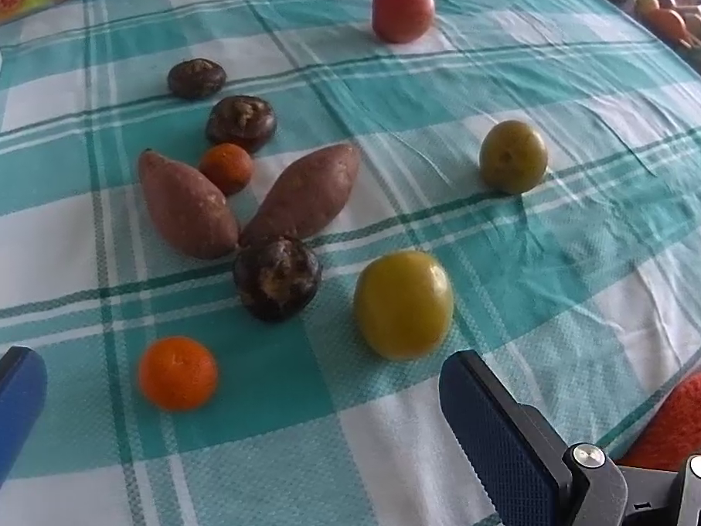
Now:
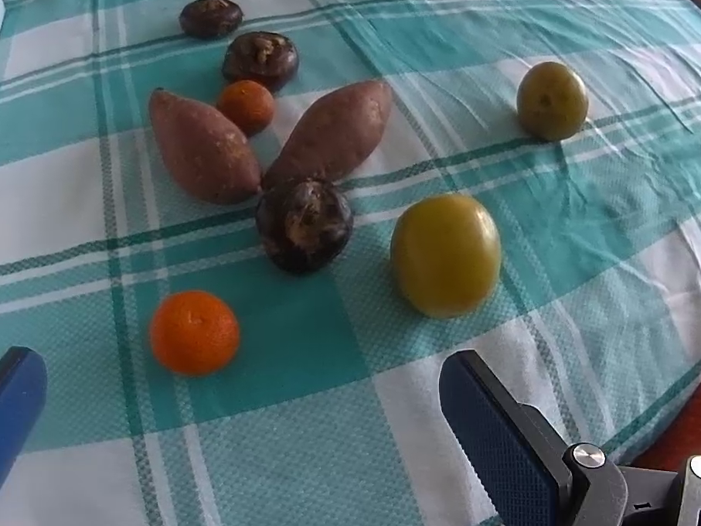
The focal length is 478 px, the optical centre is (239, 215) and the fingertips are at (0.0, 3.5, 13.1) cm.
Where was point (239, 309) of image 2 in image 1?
[217, 352]
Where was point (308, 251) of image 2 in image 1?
[280, 301]
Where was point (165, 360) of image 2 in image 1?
[151, 396]
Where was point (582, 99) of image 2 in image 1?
[541, 154]
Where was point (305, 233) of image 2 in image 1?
[277, 286]
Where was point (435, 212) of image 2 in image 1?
[393, 267]
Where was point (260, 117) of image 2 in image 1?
[239, 178]
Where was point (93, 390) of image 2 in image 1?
[87, 422]
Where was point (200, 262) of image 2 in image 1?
[184, 311]
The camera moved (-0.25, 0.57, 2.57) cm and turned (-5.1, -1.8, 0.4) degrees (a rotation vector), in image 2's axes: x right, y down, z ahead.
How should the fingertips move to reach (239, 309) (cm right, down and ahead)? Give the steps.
Same point in image 1: (217, 352)
Lens distortion: small
Without the rotation = (217, 352) rotated by (5.1, 1.8, -0.4) degrees = (233, 307)
Parallax in x = 233 - 239 = -6 px, too small to triangulate
Estimated depth ≈ 20.6 cm
Right of the camera = (x - centre x) * depth / focal length = (239 - 239) * 20.6 / 478 = 0.0 cm
Down from the camera = (y - centre y) * depth / focal length = (309 - 215) * 20.6 / 478 = 4.1 cm
From the fingertips = (right, down, depth) - fingertips = (0.0, 4.1, 20.6) - (0.0, 3.5, 13.1) = (0.0, 0.6, 7.5) cm
Between the fingers? no
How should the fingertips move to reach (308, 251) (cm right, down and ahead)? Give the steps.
Same point in image 1: (280, 301)
Lens distortion: small
Without the rotation = (280, 301) rotated by (5.1, 1.8, -0.4) degrees = (295, 258)
Parallax in x = 295 - 308 = -13 px
Pixels from centre = 295 - 239 = 56 px
Depth = (focal length * move right - pixels from centre * move ahead) / parallax = (478 * (-0.25) - 56 * 2.57) / (-13) = (-119.5 - 143.92) / (-13) = -263.42 / (-13) = 20.3 cm
Right of the camera = (x - centre x) * depth / focal length = (308 - 239) * 20.3 / 478 = 2.9 cm
Down from the camera = (y - centre y) * depth / focal length = (251 - 215) * 20.3 / 478 = 1.5 cm
From the fingertips = (right, down, depth) - fingertips = (2.9, 1.5, 20.3) - (0.0, 3.5, 13.1) = (2.9, -2.0, 7.2) cm
Between the fingers? no
